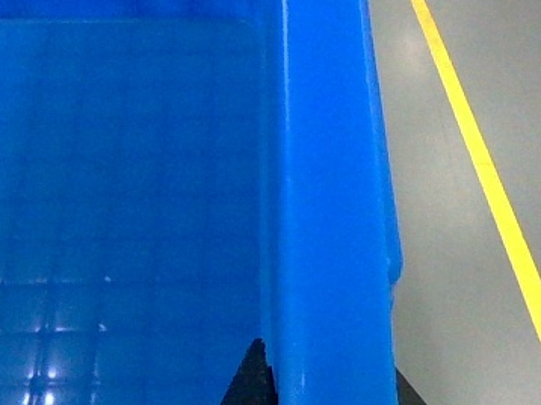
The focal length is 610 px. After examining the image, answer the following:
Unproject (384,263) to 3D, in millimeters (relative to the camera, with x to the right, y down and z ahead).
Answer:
(16, 9, 86)

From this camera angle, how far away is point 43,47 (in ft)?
0.993

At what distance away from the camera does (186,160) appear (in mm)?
280

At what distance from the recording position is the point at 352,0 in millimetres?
106

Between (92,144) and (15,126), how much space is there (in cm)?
3.9

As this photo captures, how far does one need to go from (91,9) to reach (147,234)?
4.86 inches

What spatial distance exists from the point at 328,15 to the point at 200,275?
0.558 feet

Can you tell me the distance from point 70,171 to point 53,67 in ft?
0.193

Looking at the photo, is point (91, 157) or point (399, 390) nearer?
point (399, 390)

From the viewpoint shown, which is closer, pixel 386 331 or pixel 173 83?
pixel 386 331

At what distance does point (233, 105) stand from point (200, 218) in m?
0.060

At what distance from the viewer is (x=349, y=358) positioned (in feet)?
0.258

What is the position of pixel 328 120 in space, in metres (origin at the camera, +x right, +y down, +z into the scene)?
(0.009, -0.013, 0.096)

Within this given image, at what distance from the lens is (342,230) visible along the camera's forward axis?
0.087m

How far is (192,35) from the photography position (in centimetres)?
30.7

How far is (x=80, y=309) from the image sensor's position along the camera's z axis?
0.815 feet

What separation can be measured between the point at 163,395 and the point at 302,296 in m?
0.168

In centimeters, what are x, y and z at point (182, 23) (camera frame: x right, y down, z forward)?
(-4.5, -9.1, 30.9)

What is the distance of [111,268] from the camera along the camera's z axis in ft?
0.843

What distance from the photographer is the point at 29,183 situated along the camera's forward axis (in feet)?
0.899

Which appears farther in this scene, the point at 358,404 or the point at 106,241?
the point at 106,241
